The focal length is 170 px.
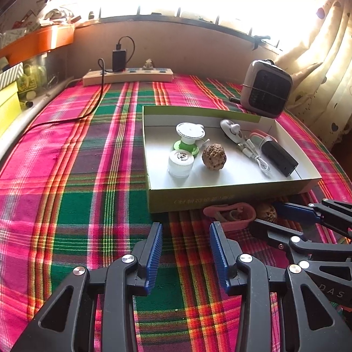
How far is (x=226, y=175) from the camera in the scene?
0.194 metres

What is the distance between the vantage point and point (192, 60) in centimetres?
49.9

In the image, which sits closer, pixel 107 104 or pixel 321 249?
pixel 321 249

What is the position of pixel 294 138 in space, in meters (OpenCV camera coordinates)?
(0.274, -0.091, 0.314)

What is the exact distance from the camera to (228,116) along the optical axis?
249mm

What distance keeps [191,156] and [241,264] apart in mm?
128

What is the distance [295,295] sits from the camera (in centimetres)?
4.2

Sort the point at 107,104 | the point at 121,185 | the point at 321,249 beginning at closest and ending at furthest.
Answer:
the point at 321,249 < the point at 121,185 < the point at 107,104

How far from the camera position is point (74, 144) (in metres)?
0.200

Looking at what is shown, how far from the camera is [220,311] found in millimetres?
97

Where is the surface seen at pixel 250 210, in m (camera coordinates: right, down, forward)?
(0.071, 0.033, 0.146)

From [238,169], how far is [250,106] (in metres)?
0.223

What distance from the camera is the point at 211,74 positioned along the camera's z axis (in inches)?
21.14

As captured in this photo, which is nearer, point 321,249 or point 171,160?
point 321,249

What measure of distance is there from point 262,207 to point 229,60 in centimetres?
59.8

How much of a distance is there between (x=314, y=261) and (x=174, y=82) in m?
0.476

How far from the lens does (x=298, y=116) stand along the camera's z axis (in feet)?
2.065
